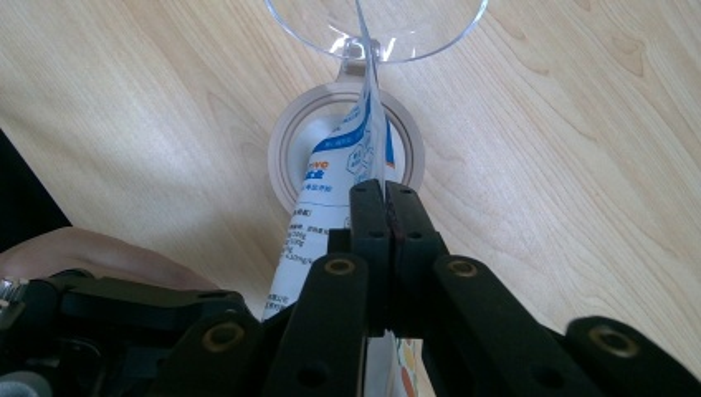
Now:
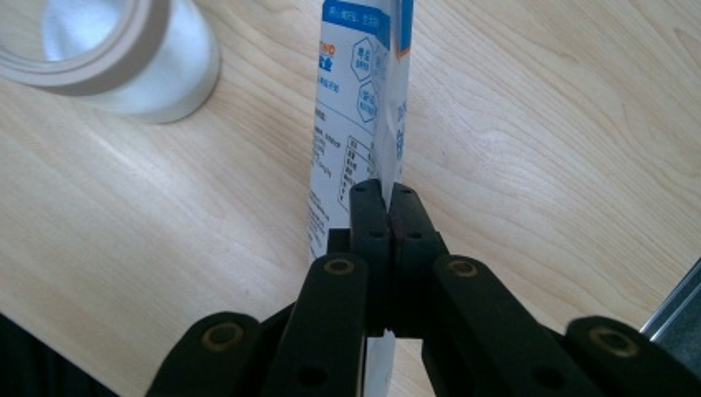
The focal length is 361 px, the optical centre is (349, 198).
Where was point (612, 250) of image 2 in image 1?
out of view
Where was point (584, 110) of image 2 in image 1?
[673, 298]
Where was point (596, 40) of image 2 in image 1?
[696, 244]
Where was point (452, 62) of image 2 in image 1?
[573, 232]
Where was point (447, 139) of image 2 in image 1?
[553, 294]
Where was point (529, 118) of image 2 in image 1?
[625, 293]
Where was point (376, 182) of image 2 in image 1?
on the gripper
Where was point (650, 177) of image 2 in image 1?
out of view
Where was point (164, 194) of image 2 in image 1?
hidden
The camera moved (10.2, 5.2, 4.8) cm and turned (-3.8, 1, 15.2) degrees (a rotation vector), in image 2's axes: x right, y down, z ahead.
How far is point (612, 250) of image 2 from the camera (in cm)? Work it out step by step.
Match in image 1: out of view, so can't triangulate
Depth by eye ~ 24.9 cm
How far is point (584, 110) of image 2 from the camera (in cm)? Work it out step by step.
Match in image 1: (673, 298)
Lens distortion: small
With the camera's turn undone = (673, 298) rotated by (3.8, -1, -15.2) degrees = (671, 187)
Disparity in x = 671 - 584 = 87 px
Pixels from centre = 671 - 349 = 322 px
Depth = (focal length * move right - pixels from centre * move ahead) / disparity = (361 * 10.2 - 322 * 4.8) / 87 = (3682.2 - 1545.6) / 87 = 2136.6 / 87 = 24.6 cm
